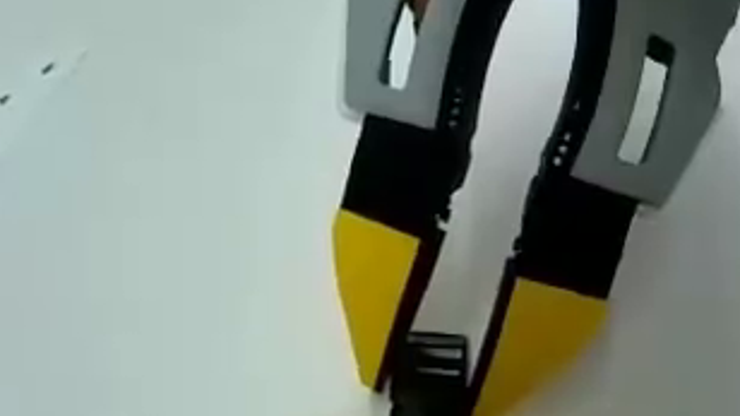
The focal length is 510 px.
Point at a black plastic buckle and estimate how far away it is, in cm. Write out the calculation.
Location: (428, 381)
Edge pixels: (391, 405), (466, 408)
Size in pixels = sqrt((466 - 391)**2 + (408 - 405)**2) = 75 px
Real size ~ 1.8 cm
Distance = focal length * real size / size in pixels = 510 * 1.8 / 75 = 12.2 cm
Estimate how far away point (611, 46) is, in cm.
8.9
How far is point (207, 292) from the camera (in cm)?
14.6
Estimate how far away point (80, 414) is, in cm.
11.9
